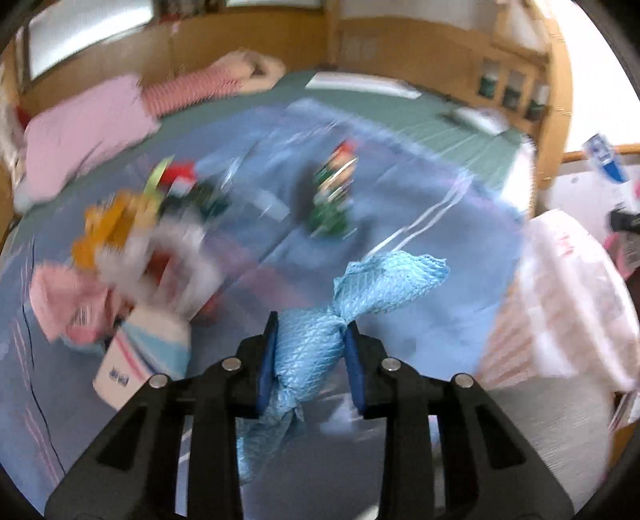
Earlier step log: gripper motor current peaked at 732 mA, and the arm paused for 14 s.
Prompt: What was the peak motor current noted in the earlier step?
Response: The gripper motor current peaked at 732 mA.

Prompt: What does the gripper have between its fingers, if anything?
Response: A twisted light blue textured cloth

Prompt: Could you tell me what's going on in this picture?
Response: A black two-fingered gripper holds a twisted light blue cloth above a bed with a blue cover, where a pink pillow and a pile of colourful packets and bags are lying.

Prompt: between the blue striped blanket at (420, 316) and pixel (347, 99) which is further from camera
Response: pixel (347, 99)

